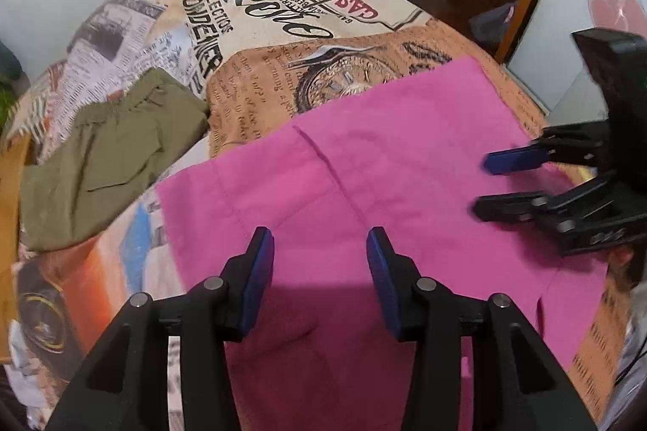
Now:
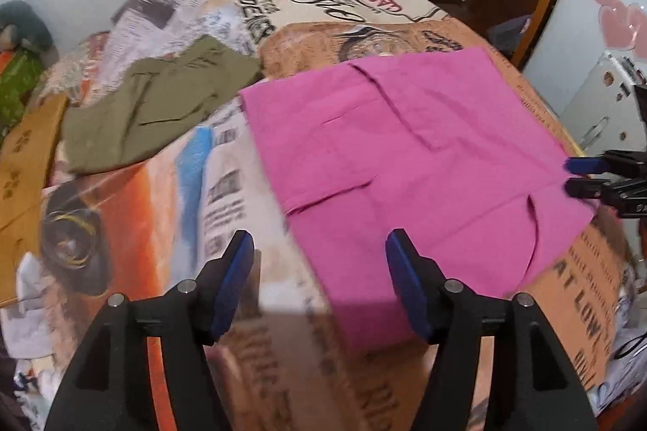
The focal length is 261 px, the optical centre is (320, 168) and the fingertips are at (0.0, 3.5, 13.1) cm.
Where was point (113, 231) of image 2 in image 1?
[78, 319]
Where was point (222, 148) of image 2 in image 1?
[157, 253]
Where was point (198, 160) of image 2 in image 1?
[139, 256]
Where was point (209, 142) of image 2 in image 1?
[146, 236]
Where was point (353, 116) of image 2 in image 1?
[294, 227]
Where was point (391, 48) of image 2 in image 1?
[366, 75]
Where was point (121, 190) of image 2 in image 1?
[79, 271]
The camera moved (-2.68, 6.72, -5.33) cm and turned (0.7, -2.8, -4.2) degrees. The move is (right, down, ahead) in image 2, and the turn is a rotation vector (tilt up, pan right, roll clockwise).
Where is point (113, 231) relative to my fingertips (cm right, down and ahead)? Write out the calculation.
Match in image 1: (78, 319)
Lens distortion: too large to triangulate
Depth ~ 19.5 cm
Right of the camera ~ -20.7 cm
Down from the camera ~ 6.3 cm
Offset = (right, down, depth) - fingertips = (-20.7, 6.3, 19.5) - (0.0, 3.5, 13.1) = (-20.7, 2.8, 6.4) cm
Between the fingers? no
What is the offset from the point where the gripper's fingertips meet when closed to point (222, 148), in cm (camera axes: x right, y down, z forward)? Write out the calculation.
Match in image 1: (157, 253)
Lens distortion: too large to triangulate
Depth ~ 19.9 cm
Right of the camera ~ -7.8 cm
Down from the camera ~ -1.7 cm
Offset = (right, down, depth) - fingertips = (-7.8, -1.7, 19.9) - (0.0, 3.5, 13.1) = (-7.8, -5.2, 6.8) cm
Between the fingers? no
